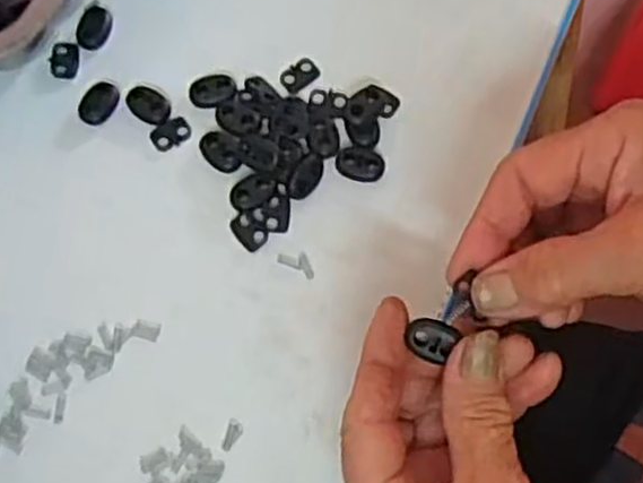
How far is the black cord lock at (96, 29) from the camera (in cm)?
40.3
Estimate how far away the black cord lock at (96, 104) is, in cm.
39.3
